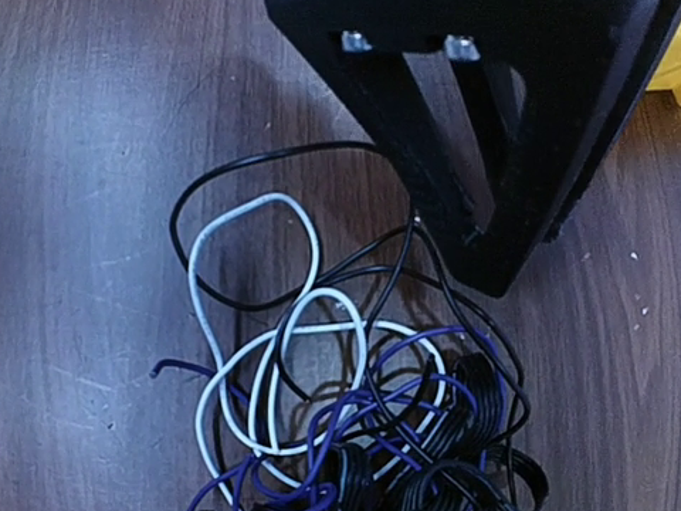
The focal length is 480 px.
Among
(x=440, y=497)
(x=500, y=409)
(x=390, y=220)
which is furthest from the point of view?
(x=390, y=220)

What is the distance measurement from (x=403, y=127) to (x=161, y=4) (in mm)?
134

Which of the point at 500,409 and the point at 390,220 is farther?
the point at 390,220

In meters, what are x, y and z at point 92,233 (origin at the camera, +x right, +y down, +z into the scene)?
(-0.082, -0.008, 0.145)

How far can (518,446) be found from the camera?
147 mm

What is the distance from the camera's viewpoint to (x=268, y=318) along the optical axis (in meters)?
0.15

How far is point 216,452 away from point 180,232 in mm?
71

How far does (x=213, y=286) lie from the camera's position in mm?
147

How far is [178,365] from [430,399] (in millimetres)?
78

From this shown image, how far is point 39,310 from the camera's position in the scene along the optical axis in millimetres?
138

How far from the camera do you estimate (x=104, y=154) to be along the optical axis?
0.497ft

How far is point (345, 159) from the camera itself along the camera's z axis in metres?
0.16

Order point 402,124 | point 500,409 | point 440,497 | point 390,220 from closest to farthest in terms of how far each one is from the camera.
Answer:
1. point 402,124
2. point 440,497
3. point 500,409
4. point 390,220

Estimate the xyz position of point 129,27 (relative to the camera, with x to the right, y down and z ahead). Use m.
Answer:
(-0.081, -0.091, 0.163)

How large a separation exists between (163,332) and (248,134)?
0.07 metres

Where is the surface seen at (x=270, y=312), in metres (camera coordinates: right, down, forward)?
(-0.022, 0.018, 0.147)

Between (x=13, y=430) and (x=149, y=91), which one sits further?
(x=149, y=91)

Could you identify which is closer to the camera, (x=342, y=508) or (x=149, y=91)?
(x=342, y=508)

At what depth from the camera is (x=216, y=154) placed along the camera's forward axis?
0.511 feet

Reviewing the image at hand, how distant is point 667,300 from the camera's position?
16.5 centimetres

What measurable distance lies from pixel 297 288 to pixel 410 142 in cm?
6.8

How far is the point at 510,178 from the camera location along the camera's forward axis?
0.261 ft
